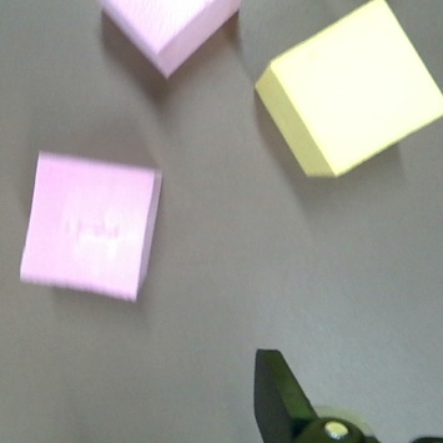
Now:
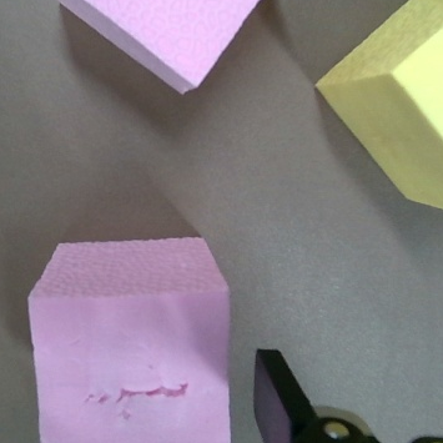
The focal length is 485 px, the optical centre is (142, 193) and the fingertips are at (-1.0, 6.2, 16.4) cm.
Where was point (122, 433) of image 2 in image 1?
[75, 253]
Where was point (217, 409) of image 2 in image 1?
[134, 252]
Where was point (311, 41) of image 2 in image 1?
[257, 58]
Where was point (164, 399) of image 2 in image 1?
[104, 238]
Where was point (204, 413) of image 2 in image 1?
[125, 252]
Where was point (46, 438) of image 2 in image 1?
[29, 245]
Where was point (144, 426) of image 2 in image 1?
[88, 251]
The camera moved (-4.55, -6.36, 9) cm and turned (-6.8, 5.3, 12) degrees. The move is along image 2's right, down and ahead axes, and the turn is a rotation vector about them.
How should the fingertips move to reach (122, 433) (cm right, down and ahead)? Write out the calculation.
In image 1: (75, 253)
Lens distortion: small
Corrected for the turn = (75, 253) rotated by (6.8, -5.3, -12) degrees = (38, 213)
Disparity in y = 213 − 433 = -220 px
Pixels from centre = 213 − 193 = 20 px
Depth = (focal length × move down − pixels from centre × move ahead) / disparity = (485 × (-6.36) − 20 × 9) / (-220) = (-3084.6 − 180) / (-220) = -3264.6 / (-220) = 14.8 cm
Right of the camera = (x − centre x) × depth / focal length = (122 − 142) × 14.8 / 485 = -0.6 cm
Down from the camera = (y − centre y) × depth / focal length = (433 − 193) × 14.8 / 485 = 7.3 cm
Offset = (right, down, depth) − fingertips = (-0.6, 7.3, 14.8) − (-1.0, 6.2, 16.4) = (0.4, 1.1, -1.6) cm
Between the fingers? maybe
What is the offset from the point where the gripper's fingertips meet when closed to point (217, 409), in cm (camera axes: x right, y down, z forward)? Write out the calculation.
In image 1: (134, 252)
Lens distortion: small
Corrected for the turn = (134, 252) rotated by (6.8, -5.3, -12) degrees = (96, 200)
Disparity in y = 200 − 409 = -209 px
Pixels from centre = 200 − 193 = 7 px
Depth = (focal length × move down − pixels from centre × move ahead) / disparity = (485 × (-6.36) − 7 × 9) / (-209) = (-3084.6 − 63) / (-209) = -3147.6 / (-209) = 15.1 cm
Right of the camera = (x − centre x) × depth / focal length = (217 − 142) × 15.1 / 485 = 2.3 cm
Down from the camera = (y − centre y) × depth / focal length = (409 − 193) × 15.1 / 485 = 6.7 cm
Offset = (right, down, depth) − fingertips = (2.3, 6.7, 15.1) − (-1.0, 6.2, 16.4) = (3.3, 0.5, -1.3) cm
Between the fingers? maybe
